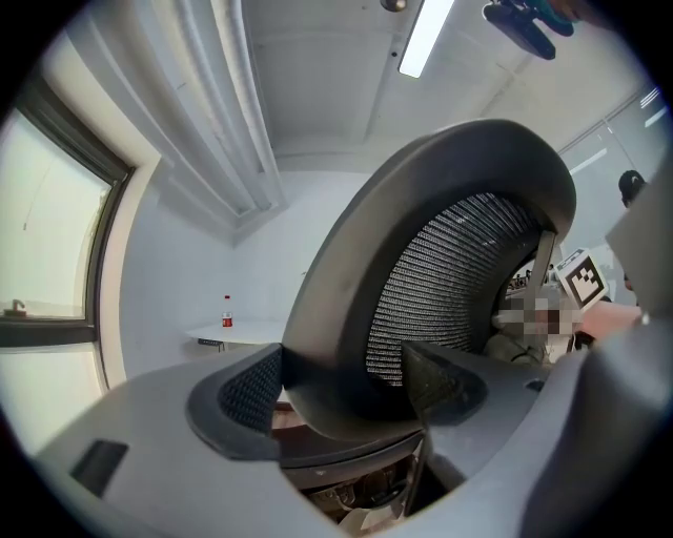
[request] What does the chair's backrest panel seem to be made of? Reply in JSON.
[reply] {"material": "mesh"}
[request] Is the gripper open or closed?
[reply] It is open.
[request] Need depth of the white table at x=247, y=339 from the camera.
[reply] 0.70 meters
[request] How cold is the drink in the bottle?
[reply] I can't tell the drink's temperature from a photo.
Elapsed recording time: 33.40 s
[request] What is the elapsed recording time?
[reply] The elapsed recording time is 33.40 s.
